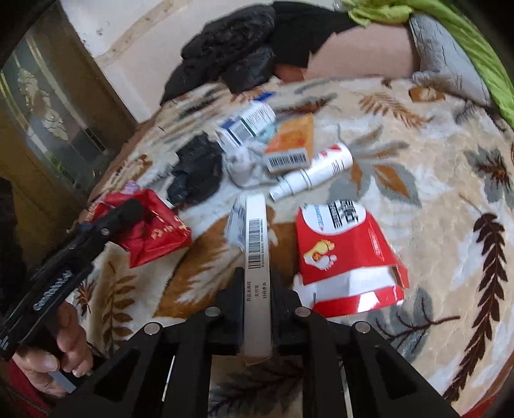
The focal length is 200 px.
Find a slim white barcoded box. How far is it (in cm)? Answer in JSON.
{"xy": [257, 295], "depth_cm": 8.7}
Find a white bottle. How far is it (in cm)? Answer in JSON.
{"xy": [331, 161], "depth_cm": 18.5}
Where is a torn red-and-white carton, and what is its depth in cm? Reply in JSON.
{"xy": [350, 270], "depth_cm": 11.2}
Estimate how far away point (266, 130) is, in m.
0.266
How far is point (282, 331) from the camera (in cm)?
6.6
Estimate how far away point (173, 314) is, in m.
0.163
